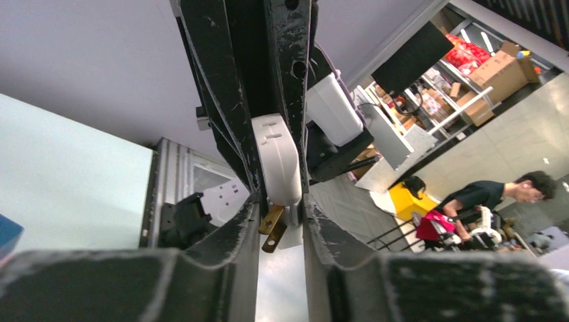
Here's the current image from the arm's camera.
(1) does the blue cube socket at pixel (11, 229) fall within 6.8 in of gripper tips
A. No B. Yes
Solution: A
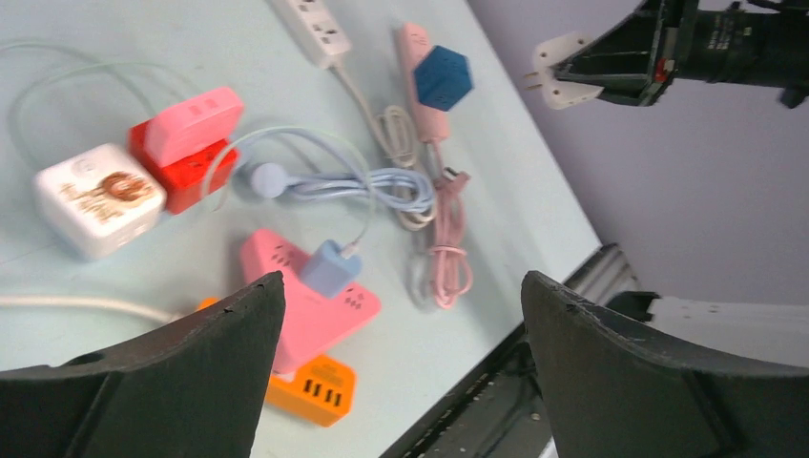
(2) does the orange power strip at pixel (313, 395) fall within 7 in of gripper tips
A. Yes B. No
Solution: B
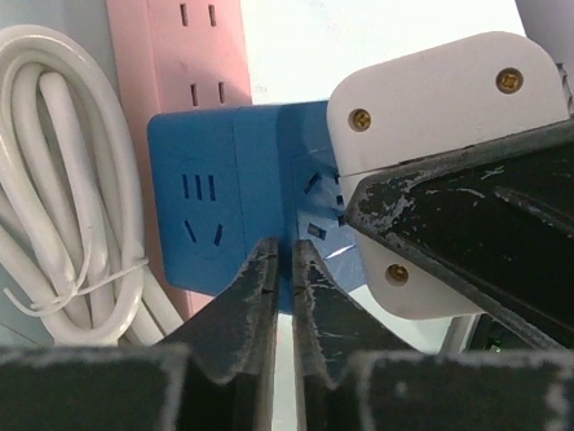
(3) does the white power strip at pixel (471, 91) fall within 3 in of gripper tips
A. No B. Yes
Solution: B
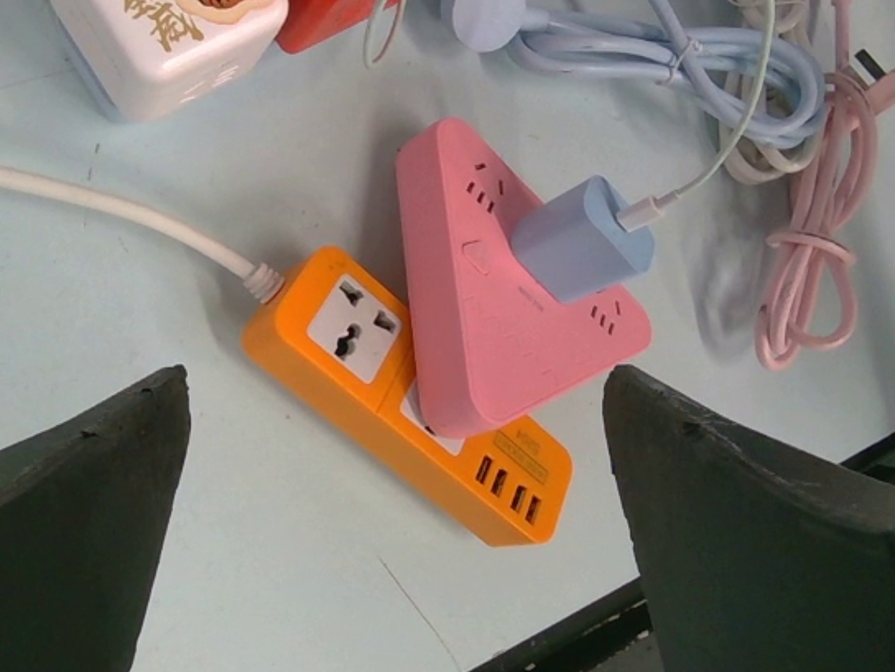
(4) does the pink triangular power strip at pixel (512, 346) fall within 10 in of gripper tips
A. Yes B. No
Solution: A
